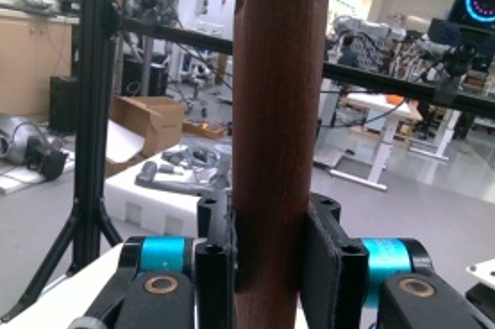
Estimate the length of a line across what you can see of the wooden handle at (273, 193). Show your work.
Real span ≈ 1.8 cm
Edge pixels: (233, 190), (307, 196)
Span in pixels = √((307 − 233)² + (196 − 190)²) = 74 px
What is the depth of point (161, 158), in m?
2.346
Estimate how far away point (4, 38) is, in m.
2.515
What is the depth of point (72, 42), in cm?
315.0
